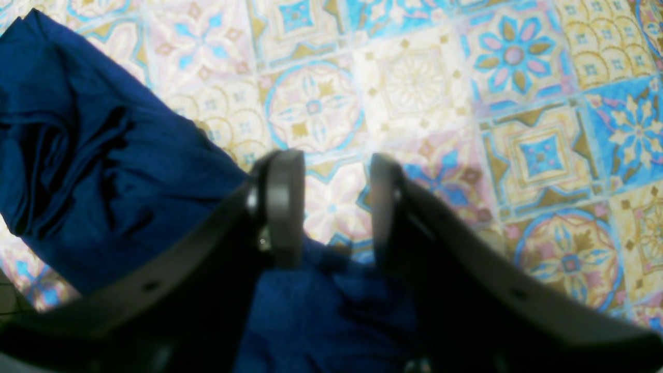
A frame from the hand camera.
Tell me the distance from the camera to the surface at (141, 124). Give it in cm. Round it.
24 centimetres

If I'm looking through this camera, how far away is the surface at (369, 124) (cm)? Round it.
25 centimetres

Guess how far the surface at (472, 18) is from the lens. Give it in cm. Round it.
25 centimetres

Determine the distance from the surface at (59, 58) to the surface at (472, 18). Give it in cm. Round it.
37 centimetres

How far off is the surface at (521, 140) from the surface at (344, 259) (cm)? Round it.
18 centimetres

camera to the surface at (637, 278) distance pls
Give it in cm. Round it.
23 centimetres

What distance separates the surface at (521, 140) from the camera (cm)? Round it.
24 centimetres

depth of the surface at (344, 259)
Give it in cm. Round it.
23 centimetres

